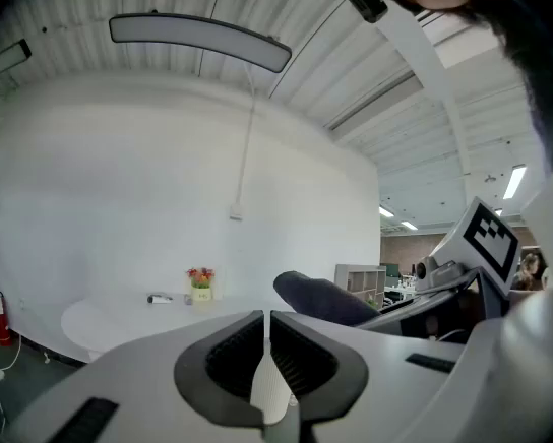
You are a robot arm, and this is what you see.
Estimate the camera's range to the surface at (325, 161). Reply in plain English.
Approximately 1.56 m.
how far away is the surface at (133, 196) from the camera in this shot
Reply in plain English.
About 0.75 m.
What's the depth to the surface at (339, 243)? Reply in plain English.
1.47 m or so.
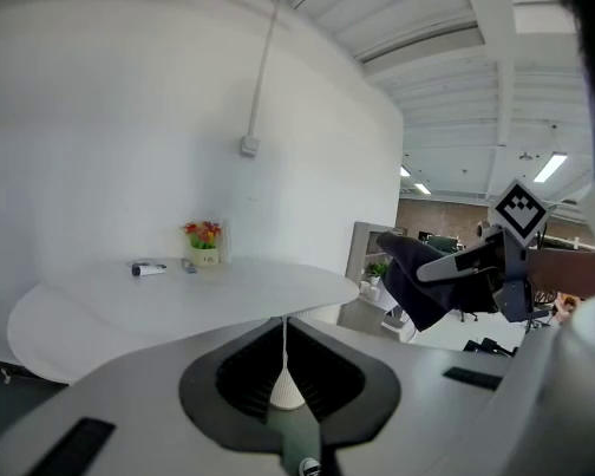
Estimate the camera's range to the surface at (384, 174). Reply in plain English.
Approximately 1.70 m.
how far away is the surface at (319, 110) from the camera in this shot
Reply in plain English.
About 1.05 m.
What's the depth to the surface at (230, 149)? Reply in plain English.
0.77 m or so.
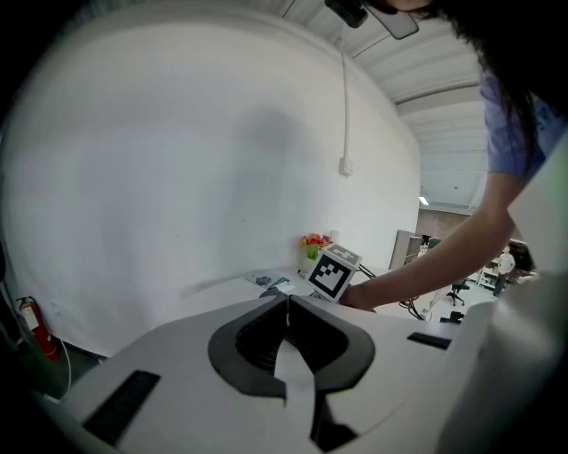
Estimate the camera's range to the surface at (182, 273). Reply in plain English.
Approximately 0.43 m.
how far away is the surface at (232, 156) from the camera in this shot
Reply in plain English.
About 0.45 m.
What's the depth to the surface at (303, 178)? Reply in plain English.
0.60 m or so.
